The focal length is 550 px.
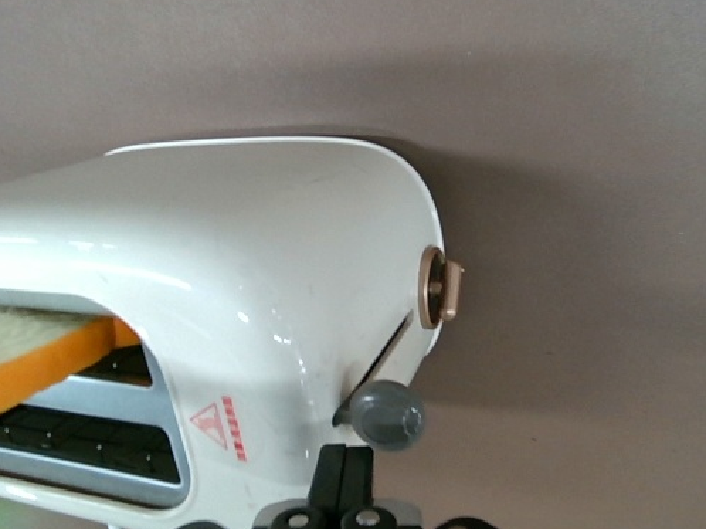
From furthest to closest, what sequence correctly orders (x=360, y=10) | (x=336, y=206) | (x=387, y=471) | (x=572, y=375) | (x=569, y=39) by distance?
(x=387, y=471), (x=572, y=375), (x=360, y=10), (x=569, y=39), (x=336, y=206)

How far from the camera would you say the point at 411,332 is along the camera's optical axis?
235 millimetres

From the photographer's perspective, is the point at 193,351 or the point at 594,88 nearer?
the point at 193,351

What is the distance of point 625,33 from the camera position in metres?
0.229

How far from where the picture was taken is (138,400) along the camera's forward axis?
0.618ft

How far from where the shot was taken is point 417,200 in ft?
0.846

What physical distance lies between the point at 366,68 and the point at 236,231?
0.147 meters

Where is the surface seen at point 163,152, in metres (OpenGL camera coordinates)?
(-0.099, 0.059, -0.295)

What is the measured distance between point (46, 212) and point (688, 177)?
26.0cm

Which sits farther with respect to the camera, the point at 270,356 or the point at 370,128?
the point at 370,128

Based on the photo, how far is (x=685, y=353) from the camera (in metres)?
0.265

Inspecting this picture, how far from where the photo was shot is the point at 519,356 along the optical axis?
30.0cm

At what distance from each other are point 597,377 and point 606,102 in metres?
0.144

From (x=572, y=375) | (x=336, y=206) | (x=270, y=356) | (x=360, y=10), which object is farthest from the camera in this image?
(x=572, y=375)

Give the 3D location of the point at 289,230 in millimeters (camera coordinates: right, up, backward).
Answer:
(-20, 11, -179)

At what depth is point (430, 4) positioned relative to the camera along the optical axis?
0.839 ft

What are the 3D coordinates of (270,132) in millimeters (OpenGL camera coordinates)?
(-46, 73, -310)

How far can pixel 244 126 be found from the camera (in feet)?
1.032

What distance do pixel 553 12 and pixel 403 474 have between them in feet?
0.944

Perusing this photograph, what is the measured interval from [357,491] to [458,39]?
21.2 cm

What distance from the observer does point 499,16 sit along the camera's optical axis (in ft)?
0.807

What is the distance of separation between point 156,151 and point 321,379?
0.199 m

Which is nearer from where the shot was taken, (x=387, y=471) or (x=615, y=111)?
(x=615, y=111)
